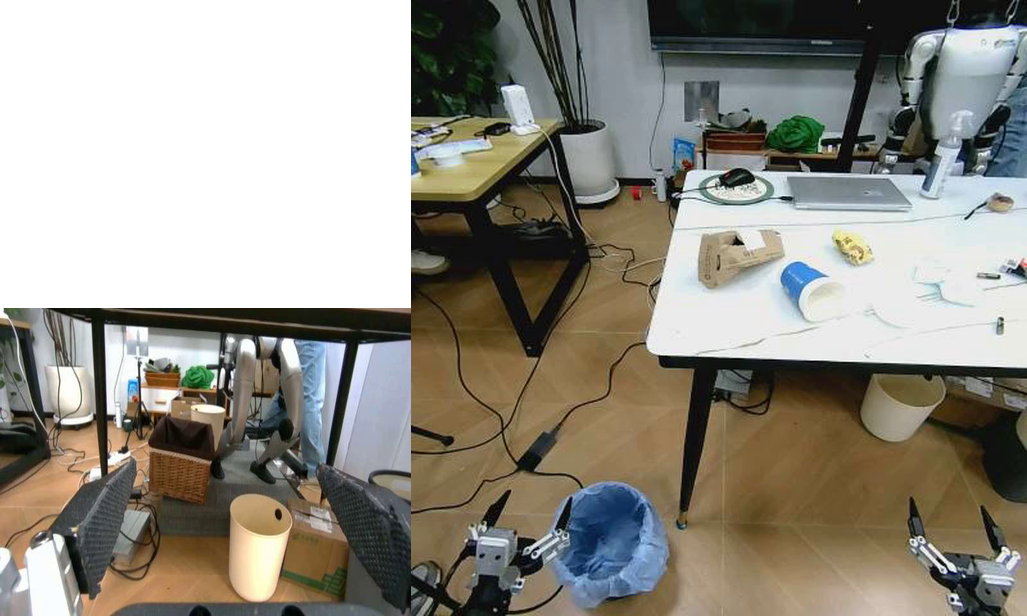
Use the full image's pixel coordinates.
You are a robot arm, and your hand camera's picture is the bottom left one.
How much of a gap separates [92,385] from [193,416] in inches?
70.18

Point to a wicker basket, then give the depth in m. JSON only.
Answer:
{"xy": [181, 467], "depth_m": 1.027}

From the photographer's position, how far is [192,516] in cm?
104.3

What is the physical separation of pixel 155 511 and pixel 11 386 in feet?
8.235

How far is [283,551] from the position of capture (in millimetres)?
734

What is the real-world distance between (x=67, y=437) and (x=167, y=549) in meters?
1.752

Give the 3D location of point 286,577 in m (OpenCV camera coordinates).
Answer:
(0.350, 0.364, 0.870)

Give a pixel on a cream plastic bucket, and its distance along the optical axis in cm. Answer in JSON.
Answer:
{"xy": [259, 546], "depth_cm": 69.0}

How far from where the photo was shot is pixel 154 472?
1.037 metres

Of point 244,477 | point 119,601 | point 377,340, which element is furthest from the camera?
point 244,477

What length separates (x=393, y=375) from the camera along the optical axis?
1.238 m

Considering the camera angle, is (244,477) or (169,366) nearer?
(244,477)

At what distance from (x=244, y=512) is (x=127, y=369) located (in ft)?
7.420

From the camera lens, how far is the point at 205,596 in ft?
2.650

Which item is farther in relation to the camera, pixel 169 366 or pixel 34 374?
pixel 169 366

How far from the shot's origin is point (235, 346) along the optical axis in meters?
1.155

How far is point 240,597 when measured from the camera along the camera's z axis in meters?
0.808

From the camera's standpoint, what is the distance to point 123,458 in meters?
1.744

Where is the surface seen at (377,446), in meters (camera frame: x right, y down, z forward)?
(1.147, -0.079, 1.358)
